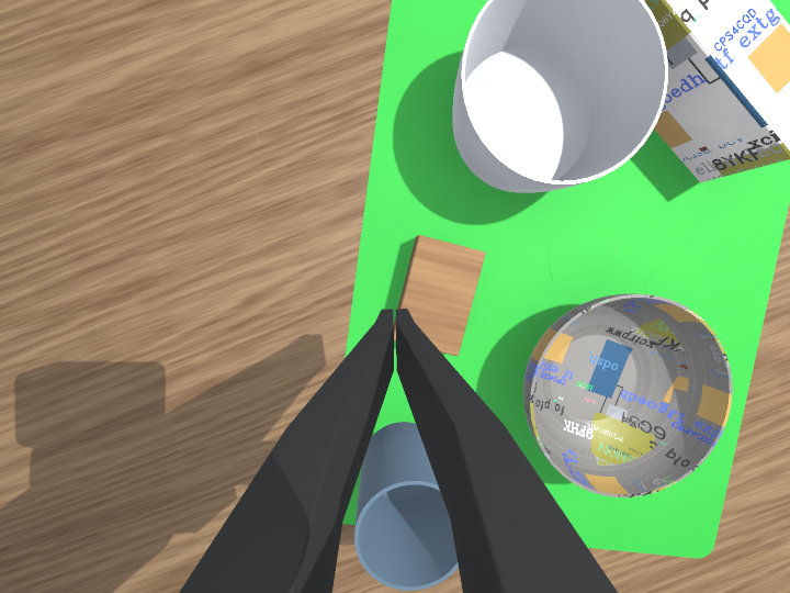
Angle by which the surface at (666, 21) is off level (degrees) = 90
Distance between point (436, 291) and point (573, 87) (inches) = 6
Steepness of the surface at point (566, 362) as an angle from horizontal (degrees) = 0
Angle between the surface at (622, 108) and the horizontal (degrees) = 82
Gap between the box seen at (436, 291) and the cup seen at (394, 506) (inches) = 2
